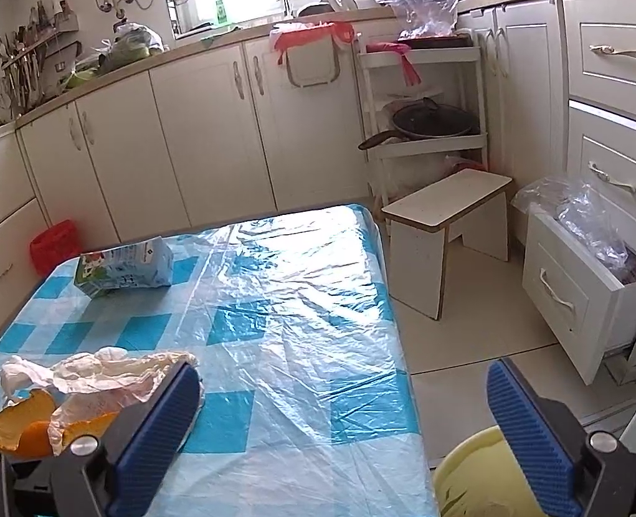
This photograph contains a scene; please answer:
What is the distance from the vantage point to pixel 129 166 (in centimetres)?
138.6

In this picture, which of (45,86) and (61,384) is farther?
(45,86)

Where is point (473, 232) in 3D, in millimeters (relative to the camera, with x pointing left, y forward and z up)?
(-478, 1112, 81)

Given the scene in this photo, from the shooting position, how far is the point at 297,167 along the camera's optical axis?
1.39 meters

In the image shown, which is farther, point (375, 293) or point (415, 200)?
point (415, 200)

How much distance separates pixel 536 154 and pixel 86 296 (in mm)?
963

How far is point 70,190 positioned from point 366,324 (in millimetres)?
1629

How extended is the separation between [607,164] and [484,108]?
604 millimetres

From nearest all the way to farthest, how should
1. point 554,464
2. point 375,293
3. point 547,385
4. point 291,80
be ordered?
point 554,464, point 375,293, point 547,385, point 291,80

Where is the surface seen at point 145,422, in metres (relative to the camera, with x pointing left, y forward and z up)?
(0.044, 0.083, -0.040)

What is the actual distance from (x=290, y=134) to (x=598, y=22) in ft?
3.50

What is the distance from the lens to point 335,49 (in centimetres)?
108.9

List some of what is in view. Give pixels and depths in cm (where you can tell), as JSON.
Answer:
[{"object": "low stool", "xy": [450, 212], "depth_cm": 82.4}, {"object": "peel", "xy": [26, 425]}, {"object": "yellow bin", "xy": [474, 468], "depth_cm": 37.1}, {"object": "open drawer", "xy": [580, 300], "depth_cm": 55.0}]

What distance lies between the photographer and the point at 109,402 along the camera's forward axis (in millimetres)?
242

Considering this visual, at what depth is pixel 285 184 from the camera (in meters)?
1.43

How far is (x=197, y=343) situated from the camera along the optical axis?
0.33 m

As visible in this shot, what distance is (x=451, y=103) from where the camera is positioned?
120.3cm

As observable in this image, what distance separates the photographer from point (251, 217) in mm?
1502
